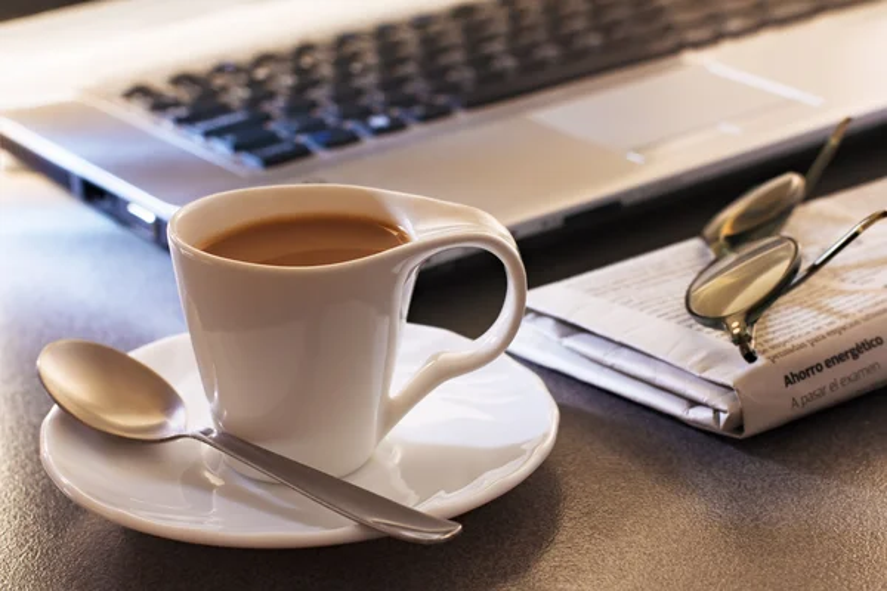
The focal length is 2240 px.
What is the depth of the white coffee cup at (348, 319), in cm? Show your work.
Endpoints: (176, 290), (528, 290)
True span ≈ 9.8 cm
Span in the image = 528 - 176 = 352 px
Depth = focal length × true span / span in the image = 2240 × 9.8 / 352 = 62.4 cm
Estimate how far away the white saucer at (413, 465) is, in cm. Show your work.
Endpoints: (38, 449), (557, 429)
True span ≈ 14.7 cm
Span in the image = √((557 - 38)² + (449 - 429)²) = 519 px
Depth = focal length × true span / span in the image = 2240 × 14.7 / 519 = 63.4 cm
